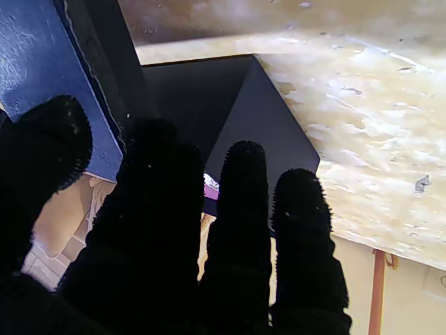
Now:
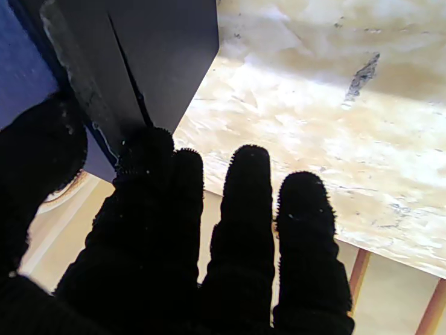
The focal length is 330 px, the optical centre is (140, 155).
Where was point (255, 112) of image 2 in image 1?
[348, 191]
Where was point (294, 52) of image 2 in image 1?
[367, 168]
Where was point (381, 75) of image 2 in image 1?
[435, 184]
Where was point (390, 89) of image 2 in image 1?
[445, 191]
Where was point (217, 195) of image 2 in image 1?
hidden
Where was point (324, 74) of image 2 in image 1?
[393, 179]
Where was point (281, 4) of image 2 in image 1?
[350, 148]
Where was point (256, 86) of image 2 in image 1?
[344, 179]
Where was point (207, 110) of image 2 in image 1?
hidden
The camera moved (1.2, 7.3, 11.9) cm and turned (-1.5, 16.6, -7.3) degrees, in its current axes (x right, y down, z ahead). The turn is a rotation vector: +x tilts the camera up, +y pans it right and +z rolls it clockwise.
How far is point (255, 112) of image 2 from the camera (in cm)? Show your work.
Same point in image 1: (348, 191)
Lens distortion: small
With the camera's turn undone = (348, 191) rotated by (1.5, -16.6, 7.3) degrees = (227, 196)
Parallax in y = 196 - 112 = 84 px
Pixels from centre = 196 - 155 = 41 px
Depth = (focal length * move down - pixels from centre * move ahead) / parallax = (330 * 7.3 - 41 * 11.9) / 84 = (2409 - 487.9) / 84 = 1921.1 / 84 = 22.9 cm
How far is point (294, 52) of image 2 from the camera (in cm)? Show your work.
Same point in image 1: (367, 168)
Lens distortion: small
With the camera's turn undone = (367, 168) rotated by (1.5, -16.6, 7.3) degrees = (244, 177)
Parallax in y = 177 - 52 = 125 px
Pixels from centre = 177 - 155 = 22 px
Depth = (focal length * move down - pixels from centre * move ahead) / parallax = (330 * 7.3 - 22 * 11.9) / 125 = (2409 - 261.8) / 125 = 2147.2 / 125 = 17.2 cm
